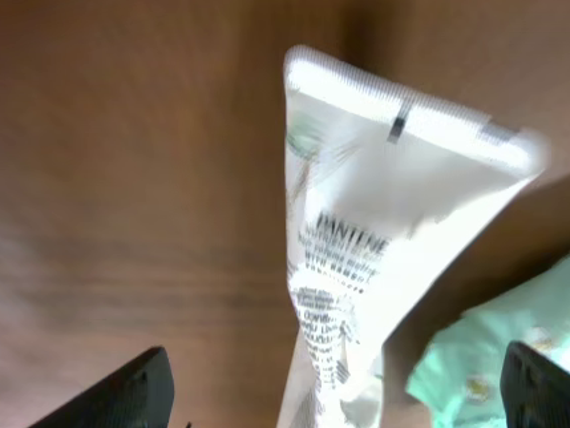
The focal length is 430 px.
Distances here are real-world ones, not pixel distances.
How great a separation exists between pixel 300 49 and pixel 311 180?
5.3 centimetres

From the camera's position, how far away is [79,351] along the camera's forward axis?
0.212 meters

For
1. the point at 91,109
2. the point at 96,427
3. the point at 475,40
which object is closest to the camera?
the point at 96,427

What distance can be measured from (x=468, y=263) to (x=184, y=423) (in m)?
0.164

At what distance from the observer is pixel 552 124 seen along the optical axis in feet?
0.506

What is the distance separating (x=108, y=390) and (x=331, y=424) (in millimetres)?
99

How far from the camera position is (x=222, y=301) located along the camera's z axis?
196 millimetres

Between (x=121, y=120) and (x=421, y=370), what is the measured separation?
0.152 m

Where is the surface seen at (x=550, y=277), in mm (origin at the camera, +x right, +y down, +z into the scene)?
(109, 26, 164)

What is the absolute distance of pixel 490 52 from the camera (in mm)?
146

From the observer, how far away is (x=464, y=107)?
15.5 centimetres

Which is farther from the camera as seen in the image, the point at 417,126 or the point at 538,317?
the point at 538,317

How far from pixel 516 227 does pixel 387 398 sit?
108 mm

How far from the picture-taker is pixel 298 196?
0.128 m

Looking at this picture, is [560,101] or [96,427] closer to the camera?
[96,427]

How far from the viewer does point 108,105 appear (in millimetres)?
164

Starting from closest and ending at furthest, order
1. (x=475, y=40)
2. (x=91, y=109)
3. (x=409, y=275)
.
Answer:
(x=409, y=275) < (x=475, y=40) < (x=91, y=109)

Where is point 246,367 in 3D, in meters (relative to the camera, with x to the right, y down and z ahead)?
(-0.018, 0.074, 0.211)

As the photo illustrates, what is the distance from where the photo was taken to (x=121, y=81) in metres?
0.160

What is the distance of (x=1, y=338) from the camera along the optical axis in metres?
0.211

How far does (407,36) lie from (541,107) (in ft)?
0.192

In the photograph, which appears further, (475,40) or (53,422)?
(475,40)

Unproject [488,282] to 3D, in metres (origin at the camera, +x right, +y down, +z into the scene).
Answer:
(0.092, 0.031, 0.184)
